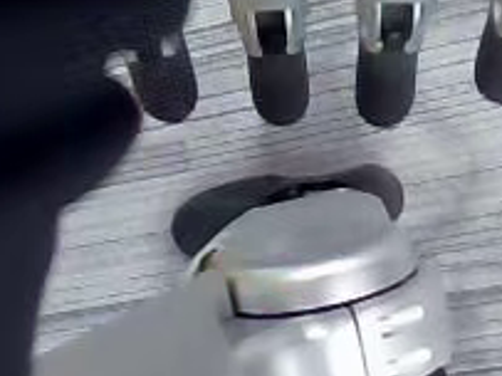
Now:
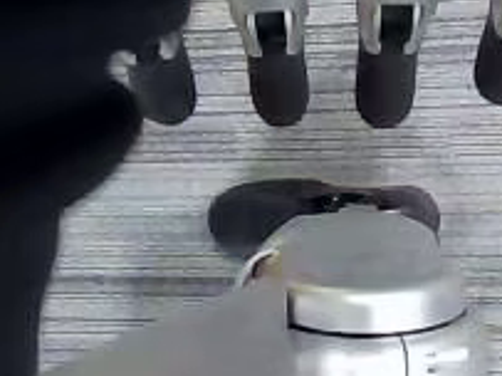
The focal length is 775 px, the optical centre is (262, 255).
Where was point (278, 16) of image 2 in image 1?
on the gripper
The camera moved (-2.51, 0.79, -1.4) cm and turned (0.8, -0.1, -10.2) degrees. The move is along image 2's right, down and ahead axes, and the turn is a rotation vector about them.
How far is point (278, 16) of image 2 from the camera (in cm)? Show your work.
Match in image 1: it moves with the camera, so can't triangulate
Estimated depth ≈ 17.0 cm
